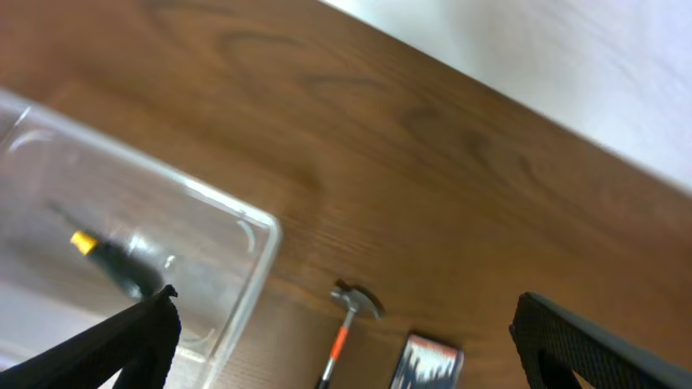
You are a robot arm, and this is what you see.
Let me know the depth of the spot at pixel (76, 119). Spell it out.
Fifteen inches
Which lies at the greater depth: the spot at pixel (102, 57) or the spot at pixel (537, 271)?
The spot at pixel (537, 271)
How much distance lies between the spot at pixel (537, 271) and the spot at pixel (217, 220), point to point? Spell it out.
Sixteen inches
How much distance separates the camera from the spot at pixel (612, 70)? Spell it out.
Fourteen inches
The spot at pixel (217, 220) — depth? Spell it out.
Sixteen inches
